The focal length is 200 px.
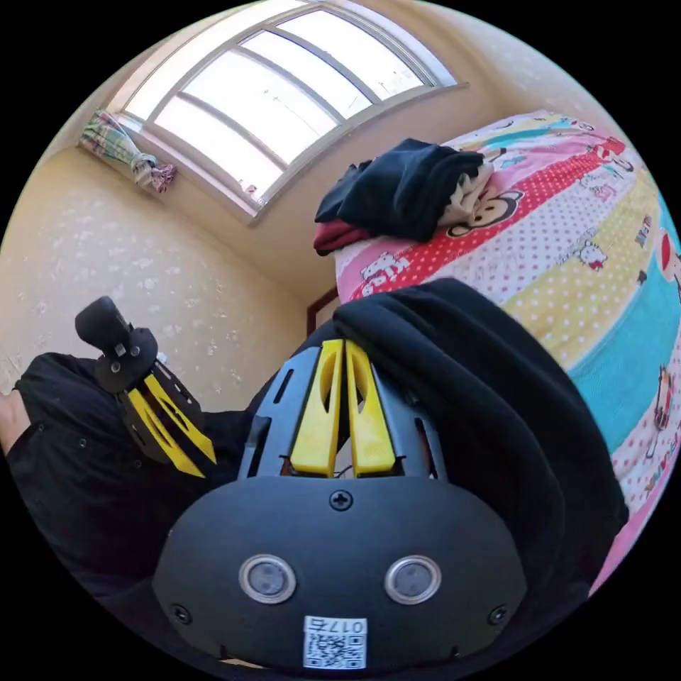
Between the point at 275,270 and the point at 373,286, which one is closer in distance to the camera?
the point at 373,286

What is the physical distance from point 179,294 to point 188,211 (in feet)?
2.415

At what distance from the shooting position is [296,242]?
4.291ft

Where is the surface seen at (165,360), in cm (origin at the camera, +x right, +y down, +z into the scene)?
(-70.9, 4.9, 64.2)

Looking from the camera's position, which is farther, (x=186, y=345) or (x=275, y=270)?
(x=275, y=270)

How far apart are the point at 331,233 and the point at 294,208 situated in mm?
884

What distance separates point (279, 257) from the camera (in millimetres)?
1366

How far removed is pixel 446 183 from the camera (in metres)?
0.264

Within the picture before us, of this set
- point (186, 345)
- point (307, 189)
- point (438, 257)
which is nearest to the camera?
point (438, 257)

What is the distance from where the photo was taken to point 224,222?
109.6cm

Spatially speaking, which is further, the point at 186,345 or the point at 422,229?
the point at 186,345

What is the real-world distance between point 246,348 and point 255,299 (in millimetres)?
406

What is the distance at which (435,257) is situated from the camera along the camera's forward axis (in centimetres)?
29.2

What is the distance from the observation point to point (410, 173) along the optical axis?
27.9 cm

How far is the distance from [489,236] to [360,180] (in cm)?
31.4

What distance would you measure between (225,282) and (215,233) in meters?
0.445

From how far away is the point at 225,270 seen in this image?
1136 mm

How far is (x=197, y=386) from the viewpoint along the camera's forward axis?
72.9 cm

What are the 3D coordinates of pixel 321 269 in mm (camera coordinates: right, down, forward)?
(-129, -614, 1483)

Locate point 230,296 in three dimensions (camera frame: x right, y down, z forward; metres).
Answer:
(-0.656, -0.320, 1.100)

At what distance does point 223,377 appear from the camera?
2.824 ft

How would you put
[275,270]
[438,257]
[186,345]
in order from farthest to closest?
[275,270] > [186,345] > [438,257]

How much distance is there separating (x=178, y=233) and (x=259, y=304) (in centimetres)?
74.3
